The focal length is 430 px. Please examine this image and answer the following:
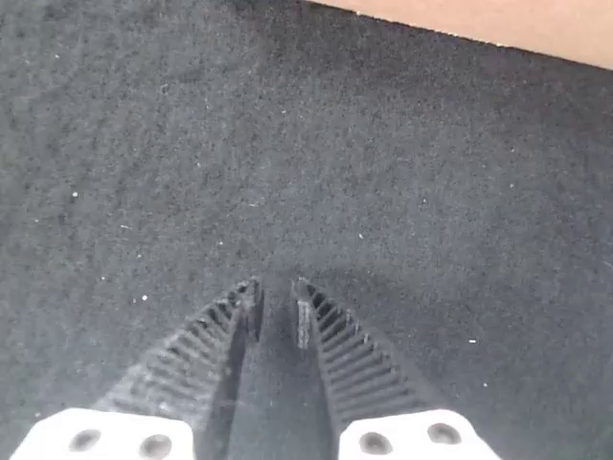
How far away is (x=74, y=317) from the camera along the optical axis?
147mm

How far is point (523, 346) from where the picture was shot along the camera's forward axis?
0.152m

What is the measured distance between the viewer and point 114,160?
0.152 meters

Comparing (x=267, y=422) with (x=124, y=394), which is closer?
(x=124, y=394)

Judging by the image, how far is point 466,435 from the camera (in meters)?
0.075

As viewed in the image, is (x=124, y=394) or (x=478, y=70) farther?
(x=478, y=70)

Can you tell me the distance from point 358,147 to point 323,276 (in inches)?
1.89

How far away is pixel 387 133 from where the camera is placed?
0.516 feet

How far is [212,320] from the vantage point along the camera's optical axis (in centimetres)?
10.3

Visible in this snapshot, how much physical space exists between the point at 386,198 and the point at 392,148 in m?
0.019

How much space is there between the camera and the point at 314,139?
0.156 meters

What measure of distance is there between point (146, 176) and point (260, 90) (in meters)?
0.051

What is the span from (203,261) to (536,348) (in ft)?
0.393

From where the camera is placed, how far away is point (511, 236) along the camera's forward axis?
156 millimetres

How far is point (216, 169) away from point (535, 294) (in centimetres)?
12.1

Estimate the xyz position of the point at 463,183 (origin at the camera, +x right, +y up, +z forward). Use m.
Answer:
(0.058, 0.015, 0.157)

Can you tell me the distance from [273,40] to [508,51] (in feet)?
0.284

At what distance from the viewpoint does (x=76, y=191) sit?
0.494ft

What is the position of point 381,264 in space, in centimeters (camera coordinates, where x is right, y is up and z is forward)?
(2.8, -1.4, 15.3)

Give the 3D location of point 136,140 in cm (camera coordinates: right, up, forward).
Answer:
(-5.8, 3.0, 15.3)

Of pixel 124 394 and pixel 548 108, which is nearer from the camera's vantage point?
pixel 124 394
